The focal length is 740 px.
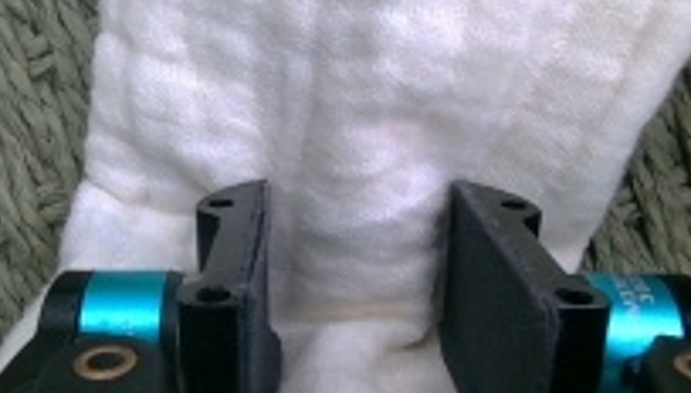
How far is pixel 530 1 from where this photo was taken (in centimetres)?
9.3

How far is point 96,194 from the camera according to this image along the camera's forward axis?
9.6 cm

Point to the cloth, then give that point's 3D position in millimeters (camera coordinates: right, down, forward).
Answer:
[452,8], at (13, -23, 92)

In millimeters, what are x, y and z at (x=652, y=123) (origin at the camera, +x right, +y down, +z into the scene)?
(48, -12, 121)

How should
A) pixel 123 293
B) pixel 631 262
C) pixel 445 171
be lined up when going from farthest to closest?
pixel 631 262
pixel 445 171
pixel 123 293

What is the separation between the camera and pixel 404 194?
0.315 feet

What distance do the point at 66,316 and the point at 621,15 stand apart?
0.075 meters

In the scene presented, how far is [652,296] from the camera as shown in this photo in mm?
80

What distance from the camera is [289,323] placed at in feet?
0.320

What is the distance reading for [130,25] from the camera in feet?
0.300

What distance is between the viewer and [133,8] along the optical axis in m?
0.091

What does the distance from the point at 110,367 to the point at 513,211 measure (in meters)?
0.051

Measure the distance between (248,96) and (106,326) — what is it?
0.114ft

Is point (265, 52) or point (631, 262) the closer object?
point (265, 52)

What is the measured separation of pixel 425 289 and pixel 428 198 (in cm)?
1.2

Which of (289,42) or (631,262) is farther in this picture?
(631,262)

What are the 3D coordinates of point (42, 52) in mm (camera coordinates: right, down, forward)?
(-47, -22, 110)

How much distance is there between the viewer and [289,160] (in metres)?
0.095
